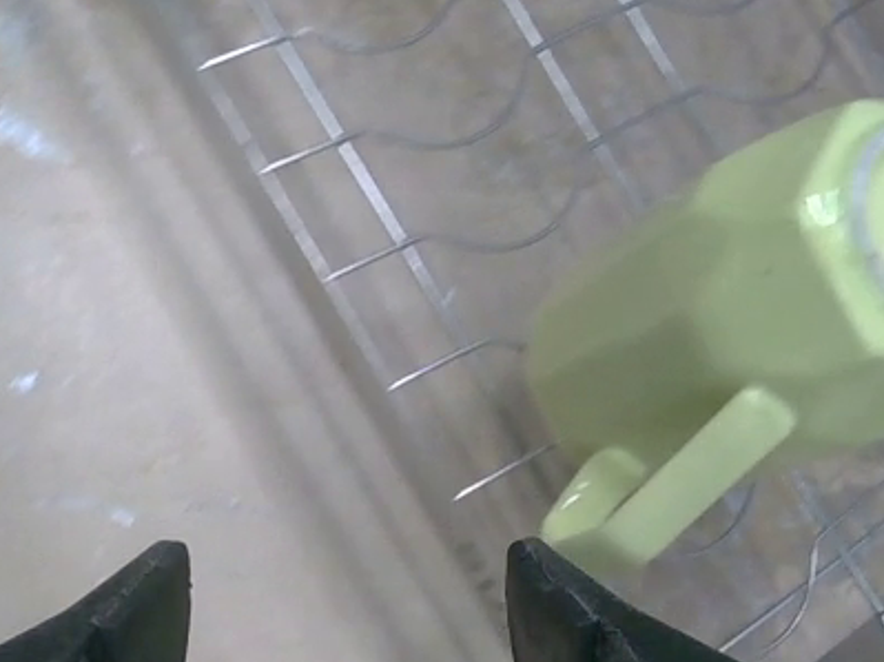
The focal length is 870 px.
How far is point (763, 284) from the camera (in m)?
0.18
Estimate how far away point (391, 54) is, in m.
0.33
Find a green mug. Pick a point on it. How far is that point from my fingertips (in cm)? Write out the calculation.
Where the fingertips would meet: at (347, 555), depth ≈ 15.0 cm
Green mug: at (838, 284), depth ≈ 16.8 cm
Forward = object depth - fingertip depth = 16.8 - 15.0 = 1.8 cm
Right of the fingertips ≈ 9.6 cm
Down from the fingertips ≈ -5.1 cm
Distance = √(forward² + right² + down²) = √(1.8² + 9.6² + (-5.1)²) = 11.0 cm
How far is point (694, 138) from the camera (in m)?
0.36
